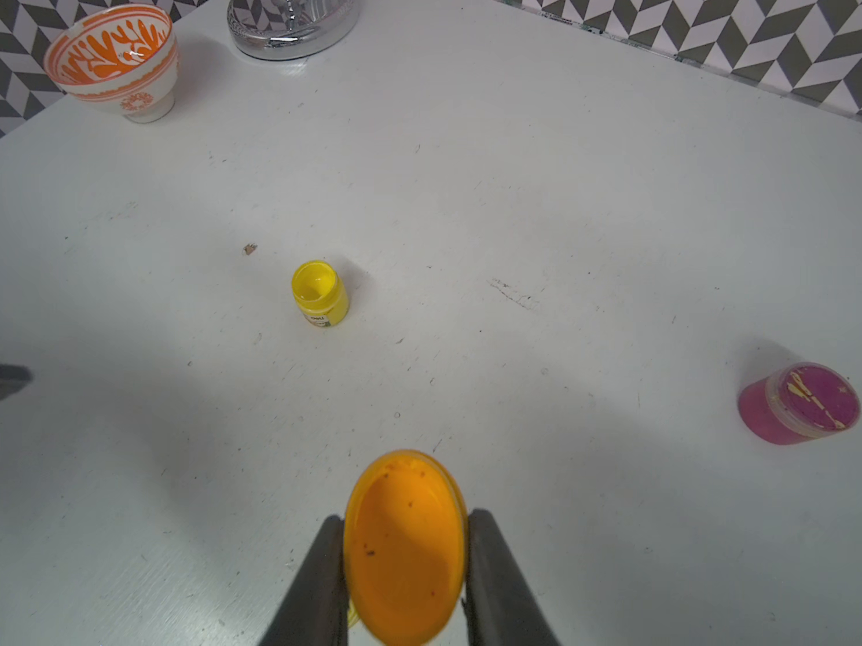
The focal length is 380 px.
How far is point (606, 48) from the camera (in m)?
0.406
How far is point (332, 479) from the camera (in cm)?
22.8
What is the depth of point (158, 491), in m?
0.231
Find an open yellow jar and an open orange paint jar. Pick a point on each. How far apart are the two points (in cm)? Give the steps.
Open yellow jar: pixel (319, 293), depth: about 26.2 cm
Open orange paint jar: pixel (404, 552), depth: about 8.4 cm
Difference in the image plane: about 7.8 cm
Depth difference = 26.2 - 8.4 = 17.8 cm
Straight-line distance = sqrt(difference in the image plane^2 + depth difference^2) = sqrt(7.8^2 + 17.8^2) = 19.4 cm
